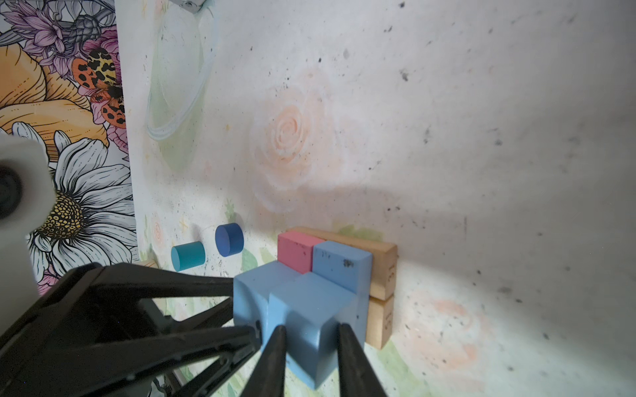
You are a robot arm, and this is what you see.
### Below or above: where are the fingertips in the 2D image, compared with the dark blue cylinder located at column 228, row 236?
Below

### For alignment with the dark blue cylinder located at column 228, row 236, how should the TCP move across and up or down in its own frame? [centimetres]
7.7 centimetres left; 2.9 centimetres down

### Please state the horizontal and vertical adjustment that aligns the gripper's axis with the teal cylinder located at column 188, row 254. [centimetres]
14.8 centimetres left; 8.1 centimetres down

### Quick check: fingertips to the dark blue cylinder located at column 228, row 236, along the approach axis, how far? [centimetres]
Approx. 11.9 centimetres

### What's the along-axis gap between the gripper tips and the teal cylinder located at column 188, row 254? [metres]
Approx. 0.162 metres

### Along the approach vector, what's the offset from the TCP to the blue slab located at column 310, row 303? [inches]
Approx. 0.3 inches

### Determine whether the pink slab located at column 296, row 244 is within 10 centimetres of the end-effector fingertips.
Yep

